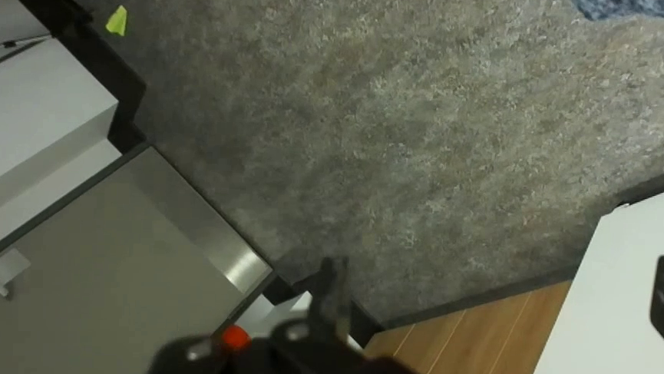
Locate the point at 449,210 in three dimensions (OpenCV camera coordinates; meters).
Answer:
(0.441, 0.086, 2.076)

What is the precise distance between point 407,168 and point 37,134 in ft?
6.057

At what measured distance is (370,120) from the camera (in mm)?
2031

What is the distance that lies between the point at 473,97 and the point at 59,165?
2252mm

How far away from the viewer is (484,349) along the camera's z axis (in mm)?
1963

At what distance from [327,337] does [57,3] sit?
3.138 meters

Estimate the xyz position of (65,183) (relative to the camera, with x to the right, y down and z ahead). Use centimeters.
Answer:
(-133.3, -1.7, 299.5)

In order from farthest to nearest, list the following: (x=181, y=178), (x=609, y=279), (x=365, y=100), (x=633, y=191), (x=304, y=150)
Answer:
(x=181, y=178) > (x=304, y=150) > (x=365, y=100) > (x=633, y=191) > (x=609, y=279)

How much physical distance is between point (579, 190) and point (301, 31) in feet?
3.477

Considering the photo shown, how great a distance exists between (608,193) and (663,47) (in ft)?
1.598

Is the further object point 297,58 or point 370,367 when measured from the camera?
point 297,58

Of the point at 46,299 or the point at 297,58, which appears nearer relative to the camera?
the point at 297,58

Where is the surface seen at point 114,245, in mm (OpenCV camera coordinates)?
(-1041, 284, 2835)

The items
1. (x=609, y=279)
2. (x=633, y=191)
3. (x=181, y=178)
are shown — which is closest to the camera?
(x=609, y=279)

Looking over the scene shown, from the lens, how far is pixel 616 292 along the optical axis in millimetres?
1276

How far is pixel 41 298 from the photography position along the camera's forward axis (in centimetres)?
261.4

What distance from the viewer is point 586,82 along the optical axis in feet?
4.699

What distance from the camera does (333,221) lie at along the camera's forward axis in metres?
2.599

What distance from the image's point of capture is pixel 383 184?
2.210 meters

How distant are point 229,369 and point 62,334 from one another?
2791mm

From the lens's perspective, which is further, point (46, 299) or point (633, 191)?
point (46, 299)

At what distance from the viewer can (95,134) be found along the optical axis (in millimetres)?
3110

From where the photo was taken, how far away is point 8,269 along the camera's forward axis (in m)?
2.624
